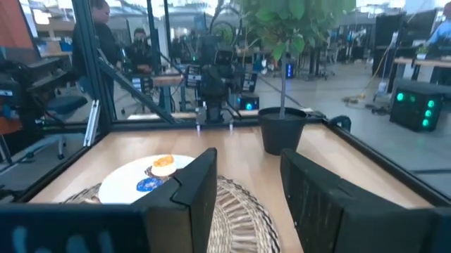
1. In the wrist view, how should the gripper be shifted to sit in line with the blue sprinkled donut? Use cm.
Left by 14.8 centimetres and down by 18.6 centimetres
2. State the lateral offset of the white plate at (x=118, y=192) with respect to the gripper tips. Use cm.
Left by 20.6 centimetres
3. Please estimate how far the blue sprinkled donut lies ahead of the gripper tips along its pointing axis. Use cm.
About 25.6 centimetres
4. In the hand cam, gripper up or down to aim squarely at the white plate?
Down
5. How far is the white plate in front of your fingers, counting only the gripper's forward direction? Use cm.
About 25.0 centimetres
